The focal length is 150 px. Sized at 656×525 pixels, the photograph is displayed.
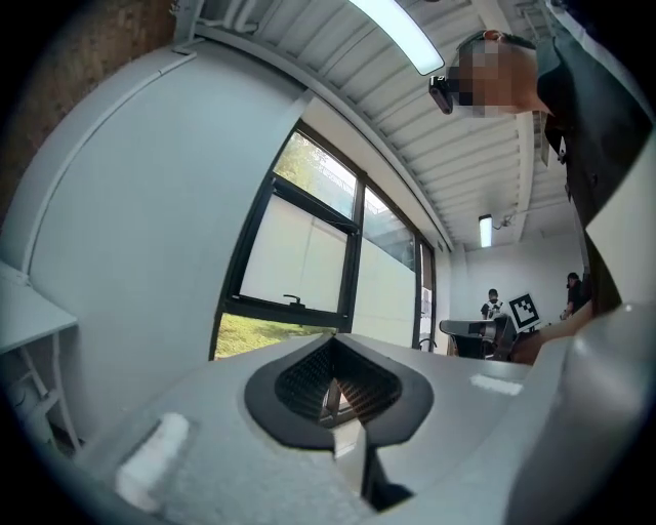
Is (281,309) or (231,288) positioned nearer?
(231,288)

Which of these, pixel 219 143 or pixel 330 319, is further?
pixel 330 319

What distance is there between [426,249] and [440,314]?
1.327 metres

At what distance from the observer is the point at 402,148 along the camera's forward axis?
1.594m

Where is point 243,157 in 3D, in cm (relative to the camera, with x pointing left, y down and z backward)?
(43.3, -49.8, -62.7)

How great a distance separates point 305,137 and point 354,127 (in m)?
0.498

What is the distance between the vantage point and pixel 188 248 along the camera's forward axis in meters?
0.460

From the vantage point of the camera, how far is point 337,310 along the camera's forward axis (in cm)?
125.8

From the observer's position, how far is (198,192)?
49.5 cm

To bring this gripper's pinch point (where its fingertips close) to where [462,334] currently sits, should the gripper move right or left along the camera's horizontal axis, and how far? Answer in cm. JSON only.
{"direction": "right", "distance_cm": 22.2}

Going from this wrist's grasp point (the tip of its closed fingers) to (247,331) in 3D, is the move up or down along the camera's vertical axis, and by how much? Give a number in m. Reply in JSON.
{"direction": "down", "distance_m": 0.391}

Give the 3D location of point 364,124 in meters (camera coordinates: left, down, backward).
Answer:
(-0.337, -1.337, -1.248)

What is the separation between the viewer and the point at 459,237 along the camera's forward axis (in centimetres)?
301.6

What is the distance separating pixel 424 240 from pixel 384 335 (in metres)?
2.230

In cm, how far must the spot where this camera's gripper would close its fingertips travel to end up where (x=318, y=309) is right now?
108.9

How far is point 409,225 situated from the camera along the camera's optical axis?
2455 mm

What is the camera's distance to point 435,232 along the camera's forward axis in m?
2.653

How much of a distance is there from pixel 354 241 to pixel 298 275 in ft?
2.062

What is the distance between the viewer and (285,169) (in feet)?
3.702

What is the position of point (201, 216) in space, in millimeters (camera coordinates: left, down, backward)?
(517, -163, -501)

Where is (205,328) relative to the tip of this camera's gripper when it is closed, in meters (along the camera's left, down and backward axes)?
(0.485, 0.218, -0.352)

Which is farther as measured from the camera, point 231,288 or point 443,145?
point 443,145

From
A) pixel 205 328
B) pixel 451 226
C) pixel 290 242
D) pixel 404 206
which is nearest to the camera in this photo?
pixel 205 328

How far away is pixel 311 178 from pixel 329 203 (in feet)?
0.927

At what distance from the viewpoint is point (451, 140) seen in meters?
1.287

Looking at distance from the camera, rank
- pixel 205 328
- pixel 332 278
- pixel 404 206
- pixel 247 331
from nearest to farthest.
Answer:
pixel 205 328 → pixel 247 331 → pixel 332 278 → pixel 404 206

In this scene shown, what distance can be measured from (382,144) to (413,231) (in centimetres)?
163.7
